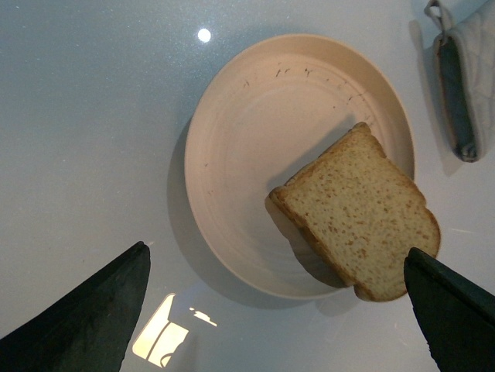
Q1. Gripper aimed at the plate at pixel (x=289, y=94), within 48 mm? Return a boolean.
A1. true

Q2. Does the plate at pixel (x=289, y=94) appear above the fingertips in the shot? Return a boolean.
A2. True.

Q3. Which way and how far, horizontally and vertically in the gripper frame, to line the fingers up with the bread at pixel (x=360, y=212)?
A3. You'd move 8.7 cm to the right and 7.8 cm down.

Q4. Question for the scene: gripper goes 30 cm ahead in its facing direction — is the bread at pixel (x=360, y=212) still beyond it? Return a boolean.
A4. false

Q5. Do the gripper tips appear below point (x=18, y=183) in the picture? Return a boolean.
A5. True.

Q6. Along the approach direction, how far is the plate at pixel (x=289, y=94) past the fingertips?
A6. Roughly 21.0 cm.

